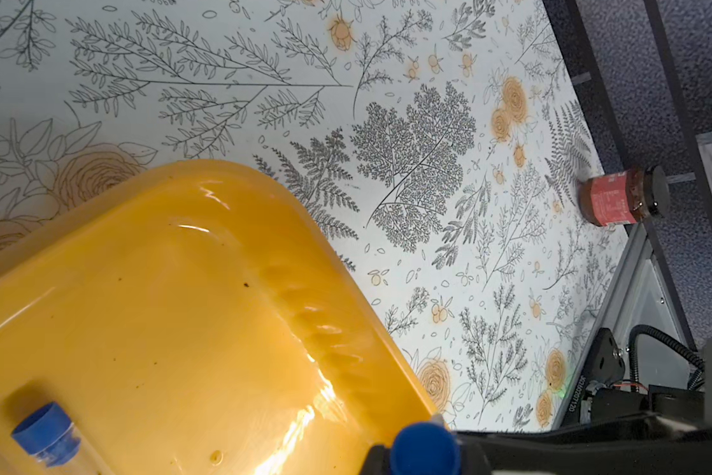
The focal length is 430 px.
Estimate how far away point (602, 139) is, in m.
0.608
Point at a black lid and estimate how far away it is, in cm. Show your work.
Pixel: (655, 176)
Edges: (656, 166), (656, 217)
Size in the image = 217 - 166 = 51 px
Actual size ≈ 5.2 cm
Depth = focal length * actual size / size in the image = 430 * 5.2 / 51 = 43.8 cm
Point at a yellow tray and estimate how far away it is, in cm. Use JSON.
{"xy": [176, 309], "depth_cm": 20.9}
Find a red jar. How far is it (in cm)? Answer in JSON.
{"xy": [621, 197], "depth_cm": 47.4}
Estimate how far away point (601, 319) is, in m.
0.532
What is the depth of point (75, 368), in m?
0.181
